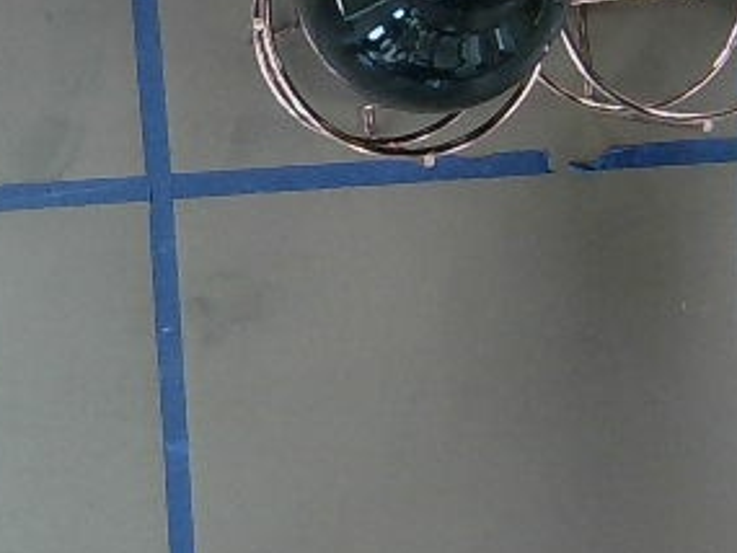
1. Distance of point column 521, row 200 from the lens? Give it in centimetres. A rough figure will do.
The camera is 48 cm from point column 521, row 200.
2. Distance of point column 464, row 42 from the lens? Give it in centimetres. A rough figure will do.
The camera is 29 cm from point column 464, row 42.
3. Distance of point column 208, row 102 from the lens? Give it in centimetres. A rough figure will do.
The camera is 45 cm from point column 208, row 102.
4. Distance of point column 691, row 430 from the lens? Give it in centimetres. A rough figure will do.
The camera is 50 cm from point column 691, row 430.
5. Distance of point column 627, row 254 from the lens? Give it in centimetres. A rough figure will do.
The camera is 49 cm from point column 627, row 254.
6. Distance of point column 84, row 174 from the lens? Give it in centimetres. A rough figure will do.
The camera is 45 cm from point column 84, row 174.
